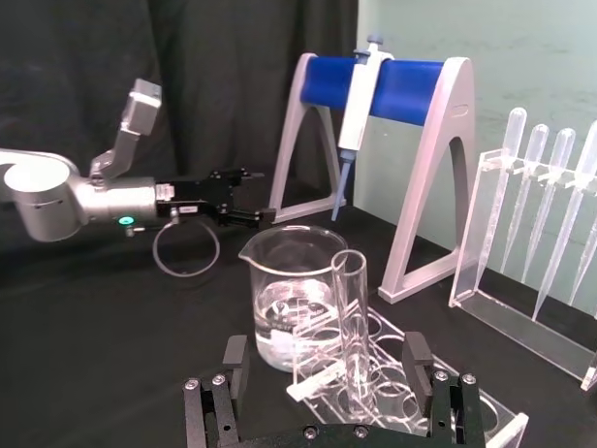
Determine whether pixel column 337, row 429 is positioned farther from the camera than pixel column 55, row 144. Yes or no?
No
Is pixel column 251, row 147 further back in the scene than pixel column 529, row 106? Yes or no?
Yes
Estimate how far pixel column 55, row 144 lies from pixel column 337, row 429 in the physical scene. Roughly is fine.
0.84 m
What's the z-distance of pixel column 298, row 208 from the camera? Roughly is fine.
0.70 m
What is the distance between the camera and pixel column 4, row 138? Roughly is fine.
0.71 m
